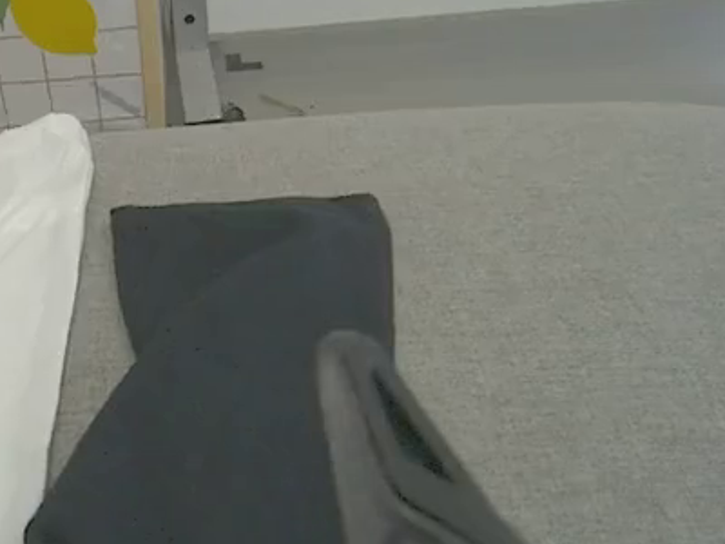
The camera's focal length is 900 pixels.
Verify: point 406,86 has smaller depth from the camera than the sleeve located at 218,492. no
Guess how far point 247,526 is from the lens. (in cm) approx. 22.6 cm
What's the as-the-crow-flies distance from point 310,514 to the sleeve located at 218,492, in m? approx. 0.024 m
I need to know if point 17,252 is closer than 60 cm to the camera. yes
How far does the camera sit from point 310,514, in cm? approx. 23.5 cm
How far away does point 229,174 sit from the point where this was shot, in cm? approx. 36.4 cm
